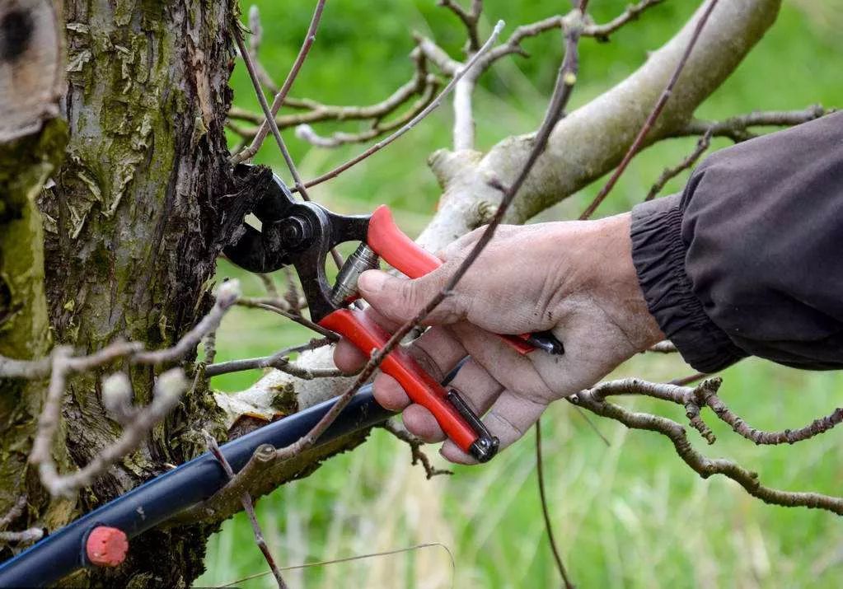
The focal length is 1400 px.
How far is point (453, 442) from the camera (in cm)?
79.3
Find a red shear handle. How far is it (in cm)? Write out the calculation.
Location: (413, 259)
Opposite edges: (369, 222), (529, 352)
Span in pixels = √((529 − 369)² + (352 − 222)²) = 206 px
Actual span ≈ 11.6 cm
Depth = focal length × actual span / span in pixels = 1400 × 11.6 / 206 = 78.8 cm
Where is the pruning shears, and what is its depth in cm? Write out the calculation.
Location: (334, 308)
Opposite edges: (236, 172), (497, 440)
Span in pixels = √((497 − 236)² + (440 − 172)²) = 374 px
Actual span ≈ 20.9 cm
Depth = focal length × actual span / span in pixels = 1400 × 20.9 / 374 = 78.2 cm
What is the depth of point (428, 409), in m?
0.79
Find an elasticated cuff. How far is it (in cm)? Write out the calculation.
Location: (676, 287)
Opposite edges: (640, 205), (711, 371)
Span in pixels = √((711 − 640)² + (371 − 205)²) = 181 px
Actual span ≈ 9.6 cm
Depth = focal length × actual span / span in pixels = 1400 × 9.6 / 181 = 74.3 cm
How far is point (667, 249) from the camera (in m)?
0.74
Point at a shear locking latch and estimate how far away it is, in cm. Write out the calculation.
Location: (478, 427)
Opposite edges: (450, 388), (491, 458)
Span in pixels = √((491 − 450)² + (458 − 388)²) = 81 px
Actual span ≈ 4.6 cm
Depth = focal length × actual span / span in pixels = 1400 × 4.6 / 81 = 79.5 cm
